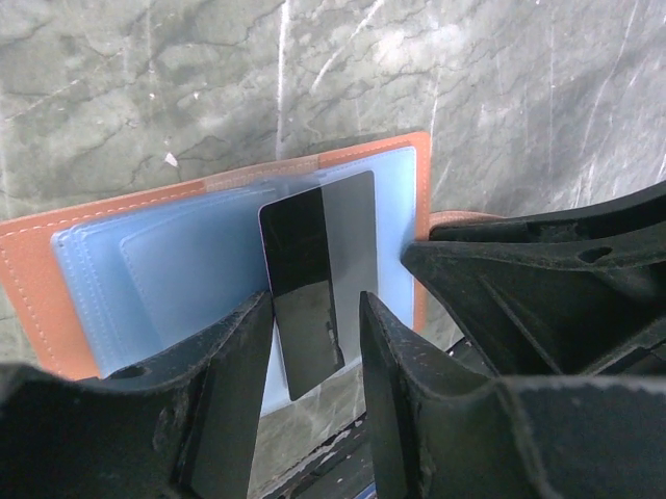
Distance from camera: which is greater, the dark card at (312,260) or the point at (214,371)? The dark card at (312,260).
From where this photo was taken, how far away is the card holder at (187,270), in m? 0.137 m.
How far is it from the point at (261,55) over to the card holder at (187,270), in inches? 2.9 in.
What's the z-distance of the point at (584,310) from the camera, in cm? 13.5 cm.
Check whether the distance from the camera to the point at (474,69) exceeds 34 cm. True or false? False.
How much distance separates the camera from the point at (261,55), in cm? 13.1 cm.
